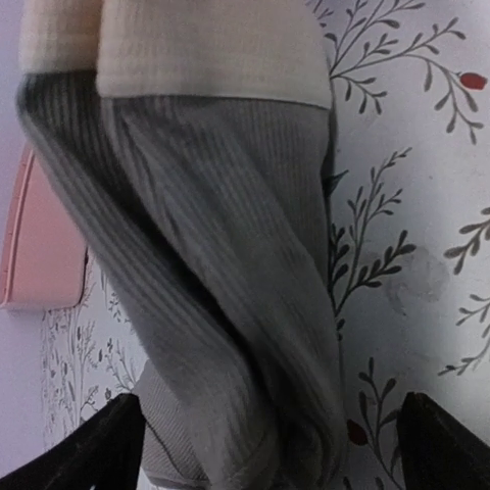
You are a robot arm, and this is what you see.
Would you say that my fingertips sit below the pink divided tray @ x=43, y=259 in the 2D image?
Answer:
Yes.
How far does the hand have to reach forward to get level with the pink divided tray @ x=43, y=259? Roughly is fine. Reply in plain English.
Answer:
8 inches ahead.
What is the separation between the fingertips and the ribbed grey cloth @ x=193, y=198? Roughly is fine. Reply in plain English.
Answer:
Distance is 3 inches.
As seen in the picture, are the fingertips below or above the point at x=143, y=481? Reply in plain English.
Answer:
In the picture, the fingertips are above the point at x=143, y=481.
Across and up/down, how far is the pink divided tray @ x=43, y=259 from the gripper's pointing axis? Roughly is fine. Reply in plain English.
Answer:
Go 9 inches to the left and 2 inches down.
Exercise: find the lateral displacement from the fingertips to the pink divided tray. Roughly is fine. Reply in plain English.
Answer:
Should be 9 inches to the left.
